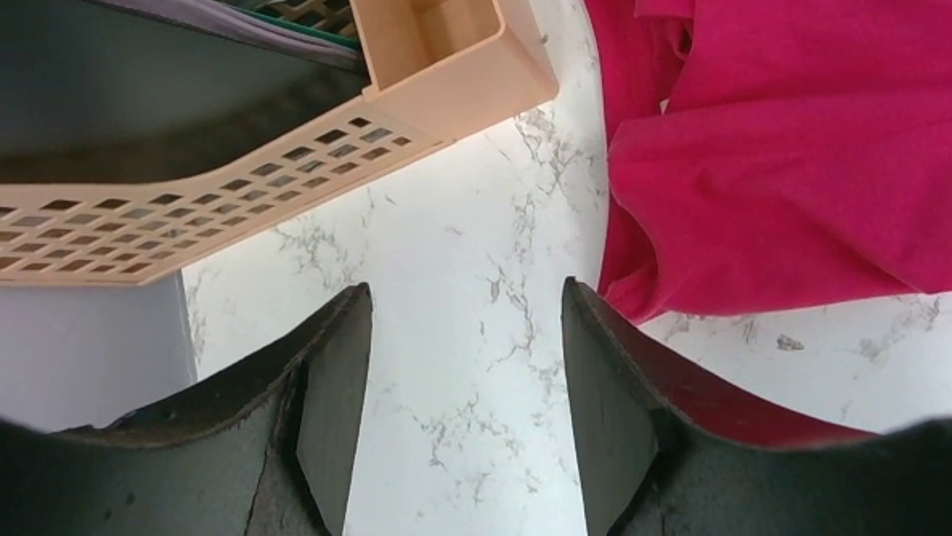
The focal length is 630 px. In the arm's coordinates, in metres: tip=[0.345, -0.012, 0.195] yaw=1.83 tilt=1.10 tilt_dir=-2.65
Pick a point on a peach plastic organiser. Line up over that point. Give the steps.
Peach plastic organiser: at (450, 34)
Going straight down, the gripper lands at: (617, 312)
Error right in the picture ≈ -0.086 m
Error up in the picture ≈ 0.158 m
Picture right, in the arm's axes = (cos(yaw), sin(yaw)) = (cos(1.83), sin(1.83)) = (-0.256, 0.967)
Picture up, in the arm's axes = (-sin(yaw), cos(yaw)) = (-0.967, -0.256)
Move = error right × picture right + error up × picture up = -0.086 × (-0.256, 0.967) + 0.158 × (-0.967, -0.256) = (-0.131, -0.124) m
Goal = tip + move = (0.345, -0.012) + (-0.131, -0.124) = (0.214, -0.136) m
Distance to move = √((-0.131)² + (-0.124)²) = 0.180 m
Lined up to begin with (within 0.02 m)? 0.180 ≥ 0.02, so no
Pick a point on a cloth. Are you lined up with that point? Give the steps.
Cloth: at (781, 0)
Going straight down, the gripper lands at: (617, 312)
Error right in the picture ≈ 0.083 m
Error up in the picture ≈ 0.128 m
Picture right, in the arm's axes = (cos(yaw), sin(yaw)) = (cos(1.83), sin(1.83)) = (-0.256, 0.967)
Picture up, in the arm's axes = (-sin(yaw), cos(yaw)) = (-0.967, -0.256)
Move = error right × picture right + error up × picture up = 0.083 × (-0.256, 0.967) + 0.128 × (-0.967, -0.256) = (-0.145, 0.047) m
Goal = tip + move = (0.345, -0.012) + (-0.145, 0.047) = (0.200, 0.035) m
Distance to move = √((-0.145)² + 0.047²) = 0.152 m
Lined up (within 0.02 m)? 0.152 ≥ 0.02, so no
